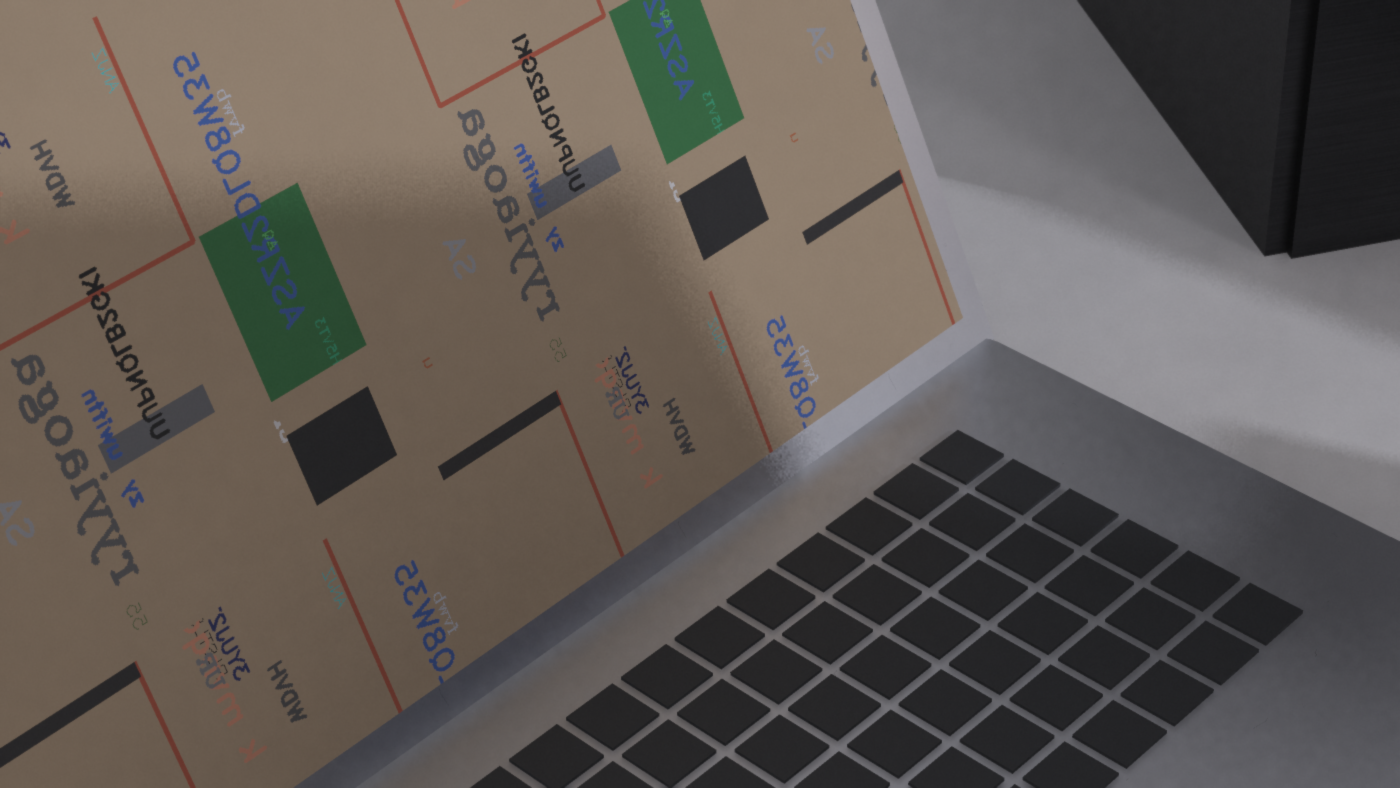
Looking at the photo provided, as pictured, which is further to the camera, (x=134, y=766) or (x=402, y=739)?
(x=402, y=739)

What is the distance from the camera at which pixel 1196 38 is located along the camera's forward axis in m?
0.895

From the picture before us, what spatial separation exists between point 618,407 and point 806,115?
0.100 m

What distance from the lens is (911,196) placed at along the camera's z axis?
805 mm

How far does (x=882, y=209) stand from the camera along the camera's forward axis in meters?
0.798

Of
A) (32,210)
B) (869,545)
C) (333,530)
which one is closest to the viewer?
(32,210)

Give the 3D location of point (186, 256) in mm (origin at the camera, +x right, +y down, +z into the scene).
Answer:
(-116, -31, 660)

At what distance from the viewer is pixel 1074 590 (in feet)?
2.419

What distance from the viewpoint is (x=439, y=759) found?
69.8 centimetres

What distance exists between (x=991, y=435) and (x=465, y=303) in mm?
161

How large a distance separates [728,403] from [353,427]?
11.6 centimetres

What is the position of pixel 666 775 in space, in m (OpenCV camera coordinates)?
(-0.008, 0.090, 0.690)

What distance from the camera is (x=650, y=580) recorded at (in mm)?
747

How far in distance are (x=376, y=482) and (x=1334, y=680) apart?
236mm

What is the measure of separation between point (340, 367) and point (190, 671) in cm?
8.0

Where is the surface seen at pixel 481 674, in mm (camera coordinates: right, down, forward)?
(-53, 69, 714)

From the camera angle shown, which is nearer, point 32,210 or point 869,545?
point 32,210

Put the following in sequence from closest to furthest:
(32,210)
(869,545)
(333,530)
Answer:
(32,210) → (333,530) → (869,545)

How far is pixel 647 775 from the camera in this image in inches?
27.22

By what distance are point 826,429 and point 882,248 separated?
0.174 ft

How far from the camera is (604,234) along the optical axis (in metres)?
0.736

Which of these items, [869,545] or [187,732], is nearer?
[187,732]

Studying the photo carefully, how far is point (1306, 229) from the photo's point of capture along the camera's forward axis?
86.6 centimetres
